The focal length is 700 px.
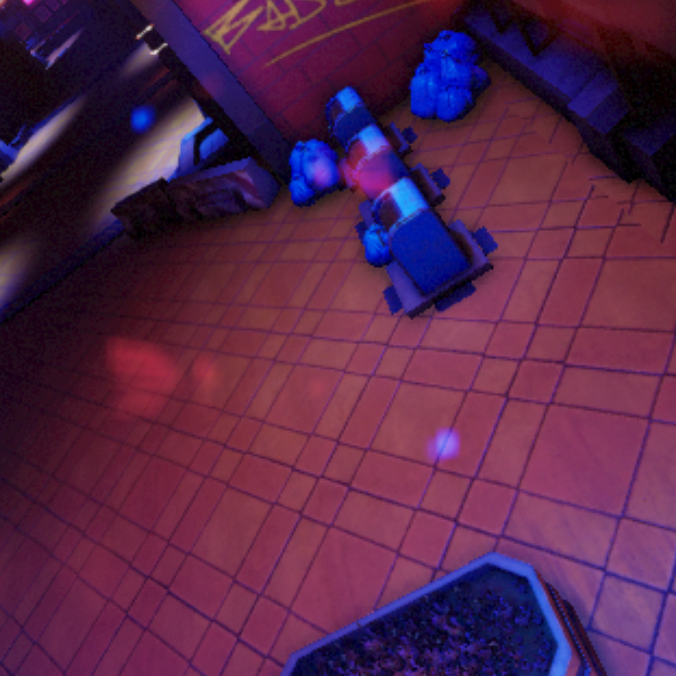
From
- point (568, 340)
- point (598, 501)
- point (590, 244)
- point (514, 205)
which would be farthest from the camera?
point (514, 205)

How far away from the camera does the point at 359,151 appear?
9.45 metres

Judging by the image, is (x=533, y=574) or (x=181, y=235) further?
(x=181, y=235)

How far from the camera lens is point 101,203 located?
18255 mm

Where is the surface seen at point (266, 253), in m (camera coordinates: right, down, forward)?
(-1.24, -1.47, 11.49)

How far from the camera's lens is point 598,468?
20.4 ft

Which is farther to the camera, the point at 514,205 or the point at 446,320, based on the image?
the point at 514,205

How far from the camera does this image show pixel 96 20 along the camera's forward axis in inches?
1695

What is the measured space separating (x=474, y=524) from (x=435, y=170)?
18.0ft

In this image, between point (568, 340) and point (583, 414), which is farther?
point (568, 340)

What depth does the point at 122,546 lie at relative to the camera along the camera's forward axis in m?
9.04

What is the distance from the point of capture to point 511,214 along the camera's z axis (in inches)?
341

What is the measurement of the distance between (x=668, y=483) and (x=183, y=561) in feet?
17.0

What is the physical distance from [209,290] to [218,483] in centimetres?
411

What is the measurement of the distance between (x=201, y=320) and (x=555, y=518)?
6831 mm

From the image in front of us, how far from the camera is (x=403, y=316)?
28.5ft

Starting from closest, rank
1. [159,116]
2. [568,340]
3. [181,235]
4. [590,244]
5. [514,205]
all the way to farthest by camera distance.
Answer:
[568,340] < [590,244] < [514,205] < [181,235] < [159,116]

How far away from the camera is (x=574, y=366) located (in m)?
6.91

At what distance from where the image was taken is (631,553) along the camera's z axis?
18.7 ft

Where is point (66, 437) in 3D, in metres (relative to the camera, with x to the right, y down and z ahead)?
(-4.59, 1.63, 11.54)

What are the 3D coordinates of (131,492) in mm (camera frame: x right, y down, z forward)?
(-2877, 2070, 9630)

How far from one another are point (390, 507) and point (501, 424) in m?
1.35

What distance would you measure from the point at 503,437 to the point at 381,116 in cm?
719
